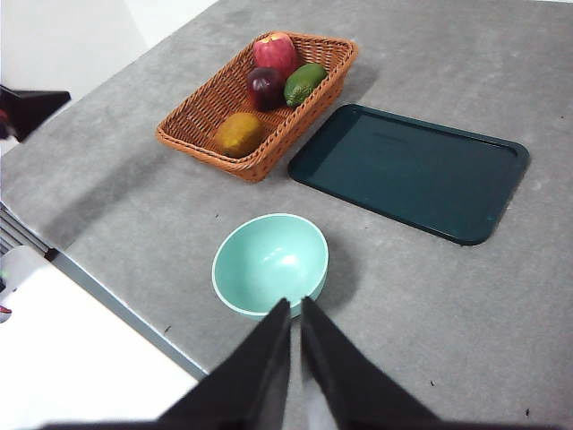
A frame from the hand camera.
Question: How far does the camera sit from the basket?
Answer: Somewhere near 61.1 cm.

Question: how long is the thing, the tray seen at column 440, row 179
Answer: 26.7 cm or so.

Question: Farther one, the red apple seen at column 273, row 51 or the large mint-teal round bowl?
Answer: Farther: the red apple

